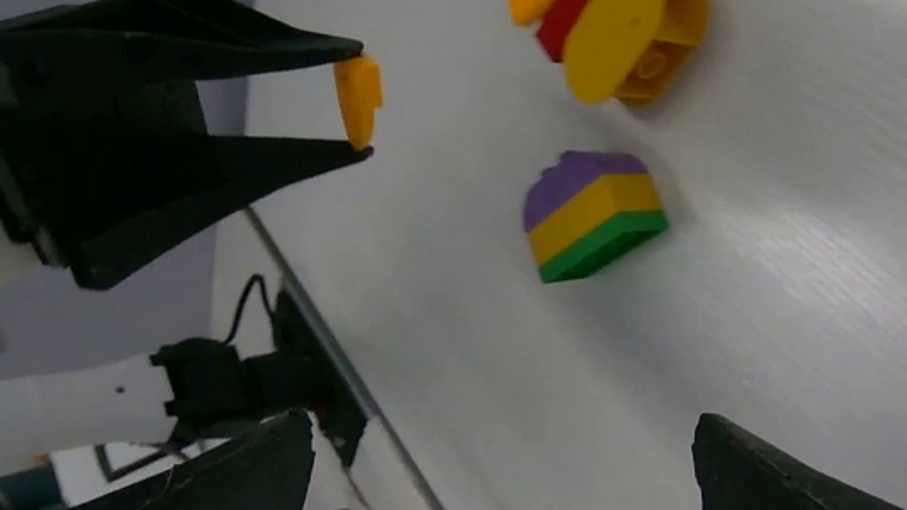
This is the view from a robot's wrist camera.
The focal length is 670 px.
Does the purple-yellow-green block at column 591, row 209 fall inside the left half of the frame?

No.

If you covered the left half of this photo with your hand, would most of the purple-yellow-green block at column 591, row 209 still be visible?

Yes.

